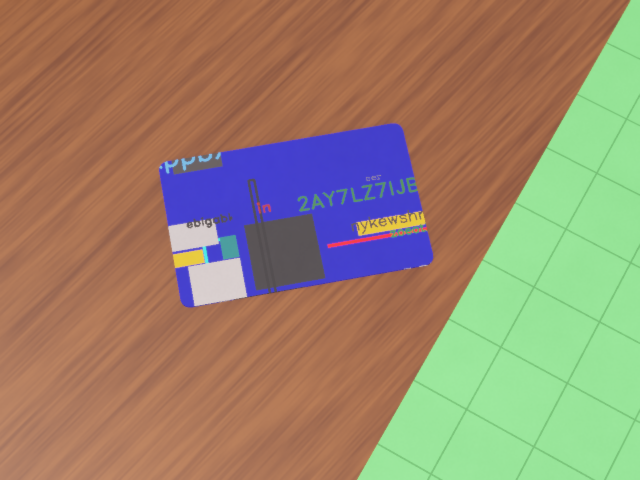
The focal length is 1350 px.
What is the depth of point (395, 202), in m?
0.461
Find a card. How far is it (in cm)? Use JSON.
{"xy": [293, 215], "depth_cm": 45.9}
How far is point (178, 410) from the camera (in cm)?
43.4
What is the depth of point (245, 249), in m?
0.454
